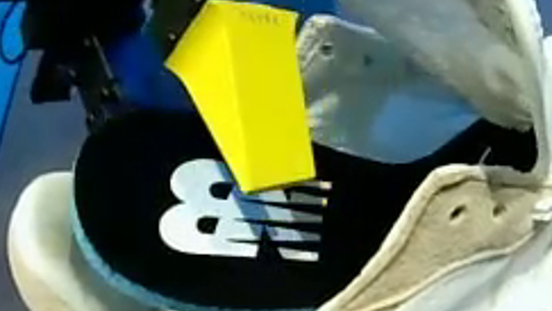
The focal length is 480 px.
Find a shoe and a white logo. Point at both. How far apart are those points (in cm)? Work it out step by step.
Shoe: pixel (505, 269), depth ≈ 12.5 cm
White logo: pixel (212, 219), depth ≈ 12.3 cm
Offset across the image ≈ 8.2 cm
Depth offset = 12.5 - 12.3 = 0.2 cm
Total distance = √(offset across the image² + depth offset²) = √(8.2² + 0.2²) = 8.2 cm
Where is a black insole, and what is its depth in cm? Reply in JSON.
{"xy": [166, 223], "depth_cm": 12.0}
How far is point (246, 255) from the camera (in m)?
0.12
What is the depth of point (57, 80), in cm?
16.2
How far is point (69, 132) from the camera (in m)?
0.35
